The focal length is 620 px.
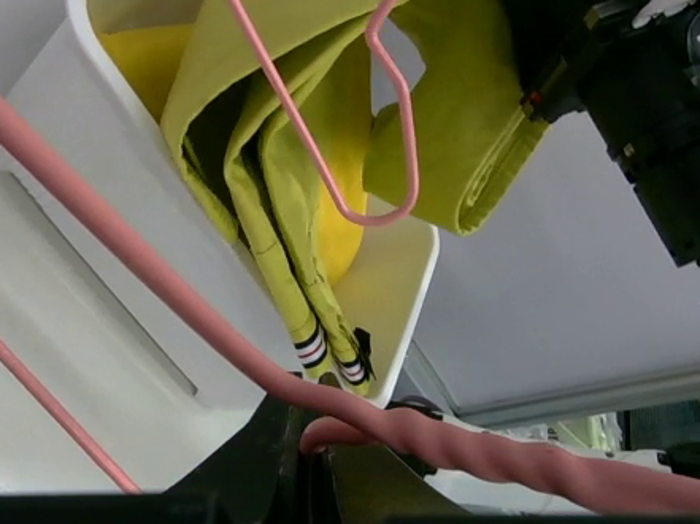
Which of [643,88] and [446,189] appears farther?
[446,189]

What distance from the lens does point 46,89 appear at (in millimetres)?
374

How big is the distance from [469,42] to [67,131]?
0.25 meters

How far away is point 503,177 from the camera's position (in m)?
0.41

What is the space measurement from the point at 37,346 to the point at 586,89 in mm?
381

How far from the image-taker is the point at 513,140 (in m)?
0.40

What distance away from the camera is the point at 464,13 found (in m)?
0.39

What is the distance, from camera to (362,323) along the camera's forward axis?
564 mm

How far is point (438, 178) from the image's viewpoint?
414 mm

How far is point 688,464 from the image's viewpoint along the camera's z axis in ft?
1.65

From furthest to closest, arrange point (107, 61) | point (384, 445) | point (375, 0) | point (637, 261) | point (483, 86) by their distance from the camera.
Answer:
point (637, 261)
point (483, 86)
point (107, 61)
point (375, 0)
point (384, 445)

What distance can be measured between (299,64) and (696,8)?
183 mm

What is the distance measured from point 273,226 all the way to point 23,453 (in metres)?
0.23

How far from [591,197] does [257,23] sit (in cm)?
47.0

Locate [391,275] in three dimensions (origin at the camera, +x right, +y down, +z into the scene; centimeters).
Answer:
(3.9, 1.4, 60.8)

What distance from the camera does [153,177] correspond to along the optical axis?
0.37 metres

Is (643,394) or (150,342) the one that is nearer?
(150,342)

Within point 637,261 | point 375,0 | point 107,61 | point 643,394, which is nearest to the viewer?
point 375,0

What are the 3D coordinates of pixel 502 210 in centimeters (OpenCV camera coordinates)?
(17.1, -5.7, 72.0)

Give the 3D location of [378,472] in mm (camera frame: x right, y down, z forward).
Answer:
(4, 30, 86)

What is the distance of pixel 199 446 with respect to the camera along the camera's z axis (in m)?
0.51

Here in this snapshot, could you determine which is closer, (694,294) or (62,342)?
(62,342)

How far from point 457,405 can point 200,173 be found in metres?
0.68
